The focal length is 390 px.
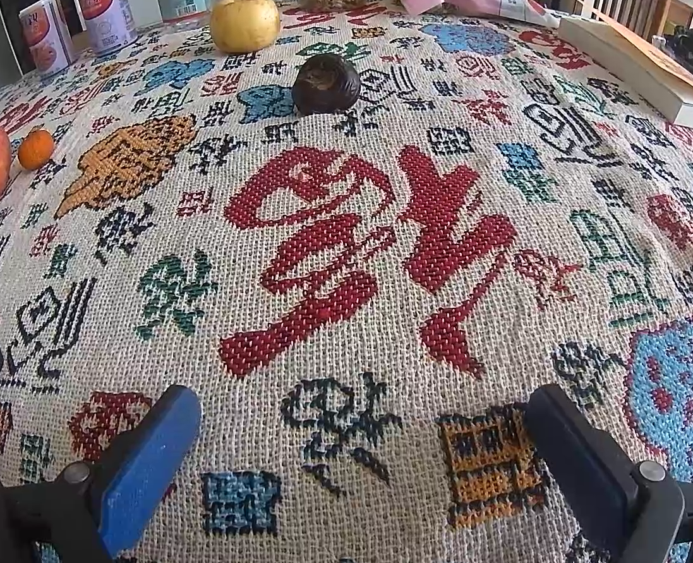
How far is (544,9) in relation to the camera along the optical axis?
332 mm

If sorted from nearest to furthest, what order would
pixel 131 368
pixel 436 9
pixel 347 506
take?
1. pixel 347 506
2. pixel 131 368
3. pixel 436 9

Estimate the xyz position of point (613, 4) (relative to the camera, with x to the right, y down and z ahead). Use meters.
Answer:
(1.307, -1.373, 1.212)

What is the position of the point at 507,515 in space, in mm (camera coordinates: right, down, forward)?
(44, 65, 86)

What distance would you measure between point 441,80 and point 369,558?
264 mm

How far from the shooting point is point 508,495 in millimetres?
90

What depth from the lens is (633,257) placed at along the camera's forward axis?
0.455 feet

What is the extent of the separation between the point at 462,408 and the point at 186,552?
92 millimetres

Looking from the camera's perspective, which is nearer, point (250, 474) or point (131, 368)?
point (250, 474)

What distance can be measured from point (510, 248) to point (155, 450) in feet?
0.454

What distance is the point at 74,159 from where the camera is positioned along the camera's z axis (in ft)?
0.687

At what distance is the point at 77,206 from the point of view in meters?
0.176

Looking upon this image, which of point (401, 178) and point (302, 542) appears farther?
point (401, 178)

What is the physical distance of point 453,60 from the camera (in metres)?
0.257

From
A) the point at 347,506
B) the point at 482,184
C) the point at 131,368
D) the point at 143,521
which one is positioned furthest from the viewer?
the point at 482,184

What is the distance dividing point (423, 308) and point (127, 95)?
0.981 feet

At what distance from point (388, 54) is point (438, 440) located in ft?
0.905

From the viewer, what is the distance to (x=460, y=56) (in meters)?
0.259

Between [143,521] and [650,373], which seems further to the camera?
[650,373]

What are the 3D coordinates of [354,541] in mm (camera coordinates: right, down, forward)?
(1, 69, 86)

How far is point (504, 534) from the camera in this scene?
83 millimetres

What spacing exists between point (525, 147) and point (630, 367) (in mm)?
128

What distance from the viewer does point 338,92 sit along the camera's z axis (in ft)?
0.640
